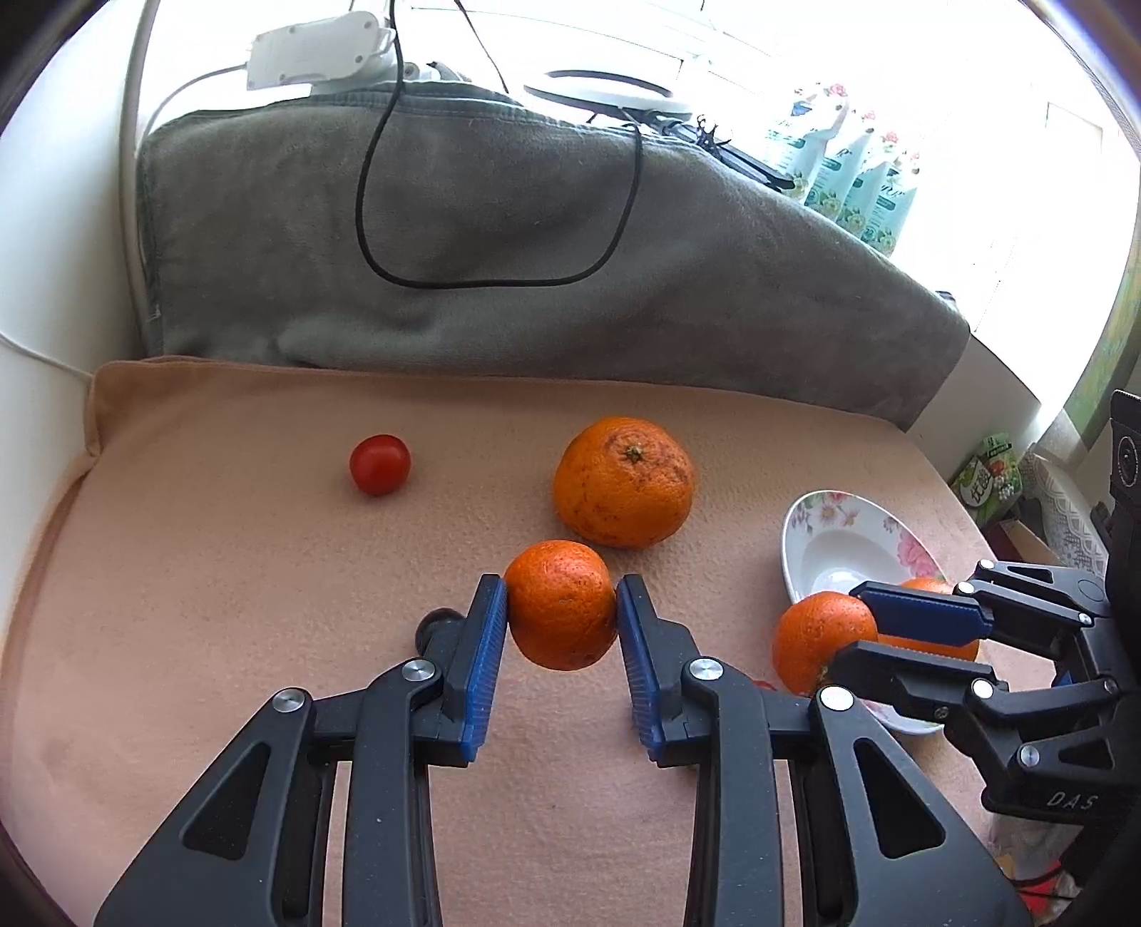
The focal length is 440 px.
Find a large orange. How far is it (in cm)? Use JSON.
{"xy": [624, 478], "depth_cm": 20.1}
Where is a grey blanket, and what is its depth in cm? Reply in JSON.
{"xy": [727, 284], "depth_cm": 27.0}
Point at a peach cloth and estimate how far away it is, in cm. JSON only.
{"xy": [212, 565], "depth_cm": 15.9}
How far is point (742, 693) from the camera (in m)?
0.070
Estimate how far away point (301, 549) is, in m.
0.183
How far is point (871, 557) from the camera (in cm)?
25.3
